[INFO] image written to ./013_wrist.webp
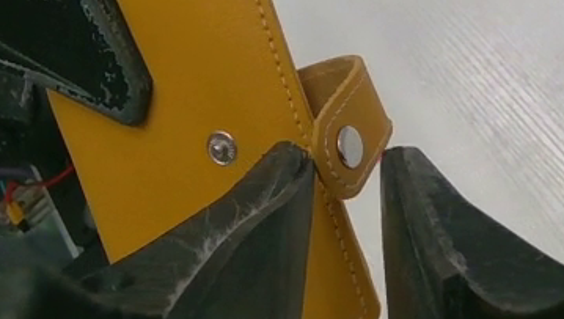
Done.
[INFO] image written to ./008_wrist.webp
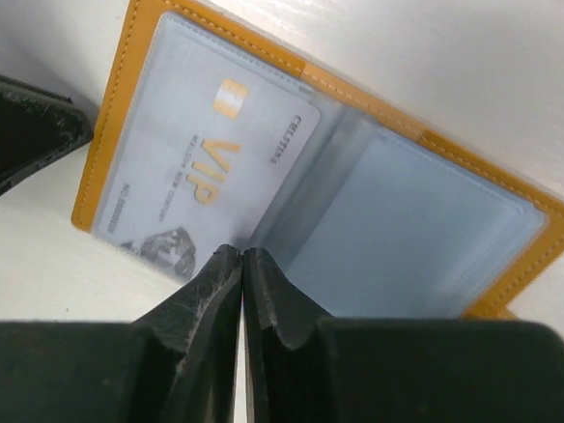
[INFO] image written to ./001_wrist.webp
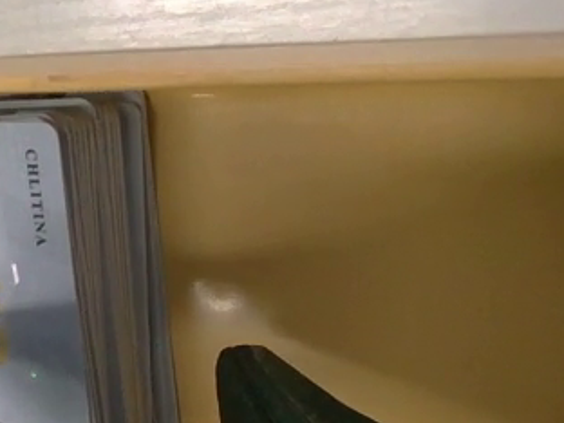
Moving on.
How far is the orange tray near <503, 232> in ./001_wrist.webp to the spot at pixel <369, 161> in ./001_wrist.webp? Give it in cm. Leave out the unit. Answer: 2.6
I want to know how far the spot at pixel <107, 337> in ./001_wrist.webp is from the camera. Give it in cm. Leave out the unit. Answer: 14.8
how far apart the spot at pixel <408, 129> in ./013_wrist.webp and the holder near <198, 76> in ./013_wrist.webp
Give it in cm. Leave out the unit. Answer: 33.5
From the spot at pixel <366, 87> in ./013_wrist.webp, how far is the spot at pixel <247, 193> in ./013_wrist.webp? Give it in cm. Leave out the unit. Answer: 7.2
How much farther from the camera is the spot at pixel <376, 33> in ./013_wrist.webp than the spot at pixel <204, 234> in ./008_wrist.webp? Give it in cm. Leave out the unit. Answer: 34.9
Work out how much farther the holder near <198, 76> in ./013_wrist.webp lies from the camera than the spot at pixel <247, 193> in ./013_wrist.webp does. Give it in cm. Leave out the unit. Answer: 6.2
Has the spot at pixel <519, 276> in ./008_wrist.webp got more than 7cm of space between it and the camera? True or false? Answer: true
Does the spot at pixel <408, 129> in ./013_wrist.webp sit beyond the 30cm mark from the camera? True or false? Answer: true
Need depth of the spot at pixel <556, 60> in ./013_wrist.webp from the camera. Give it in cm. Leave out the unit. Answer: 45.0
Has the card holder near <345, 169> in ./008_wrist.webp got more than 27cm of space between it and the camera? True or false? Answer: false
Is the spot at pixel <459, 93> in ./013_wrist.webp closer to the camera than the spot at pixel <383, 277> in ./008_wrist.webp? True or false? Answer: false
